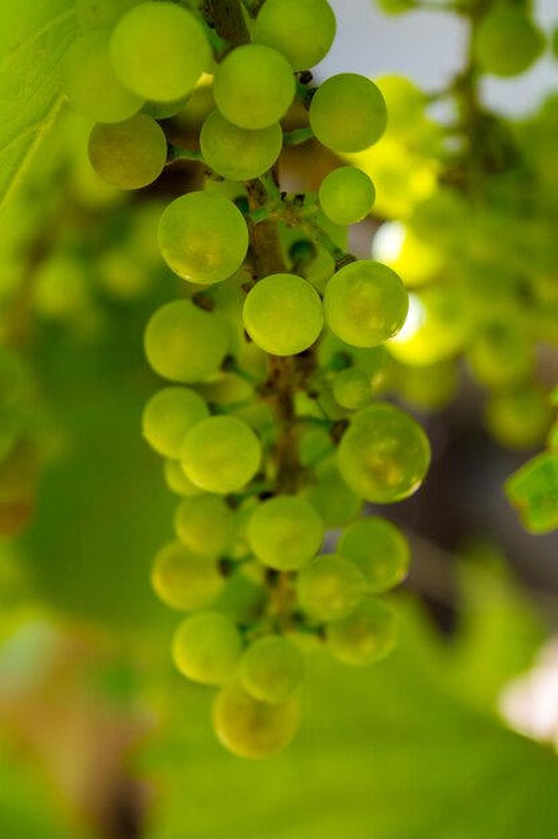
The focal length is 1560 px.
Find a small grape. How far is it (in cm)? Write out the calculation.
Location: (384, 455)
Edges: (381, 404), (385, 503)
Apparent size = sqrt((385 - 381)^2 + (503 - 404)^2) = 99 px
True size ≈ 1.4 cm
Depth = focal length * true size / apparent size = 1560 * 1.4 / 99 = 22.1 cm
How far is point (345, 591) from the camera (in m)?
0.23
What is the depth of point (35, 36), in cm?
20.6
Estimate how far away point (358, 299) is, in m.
0.20
